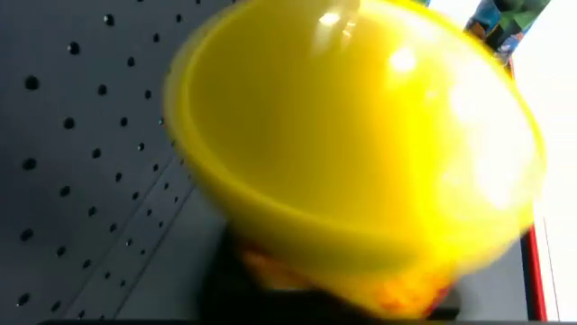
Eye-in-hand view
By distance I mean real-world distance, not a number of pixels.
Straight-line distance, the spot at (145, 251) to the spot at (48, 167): 10.7 cm.
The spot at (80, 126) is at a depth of 15.3 cm.
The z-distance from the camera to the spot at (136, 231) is 21.2 cm.
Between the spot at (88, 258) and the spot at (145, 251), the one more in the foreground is the spot at (88, 258).
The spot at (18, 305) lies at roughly 14.6 cm from the camera.
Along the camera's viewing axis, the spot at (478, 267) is 23.1 cm out.
